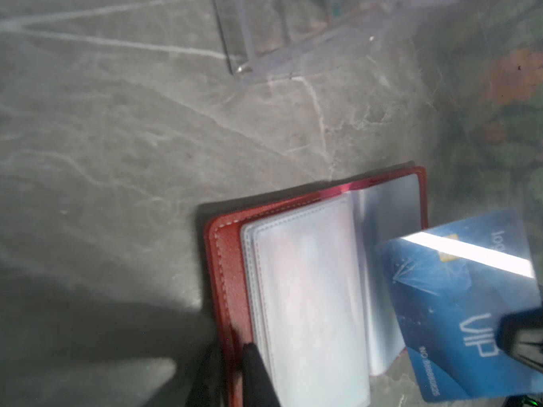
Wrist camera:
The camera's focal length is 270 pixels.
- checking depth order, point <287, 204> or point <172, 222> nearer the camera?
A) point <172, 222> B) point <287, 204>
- A
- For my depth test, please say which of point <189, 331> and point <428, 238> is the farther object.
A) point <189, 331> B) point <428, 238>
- B
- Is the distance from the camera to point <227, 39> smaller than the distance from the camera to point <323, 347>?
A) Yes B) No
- A
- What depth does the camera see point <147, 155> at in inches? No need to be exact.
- 3 inches
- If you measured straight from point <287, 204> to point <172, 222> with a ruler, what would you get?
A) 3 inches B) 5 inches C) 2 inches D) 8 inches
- C
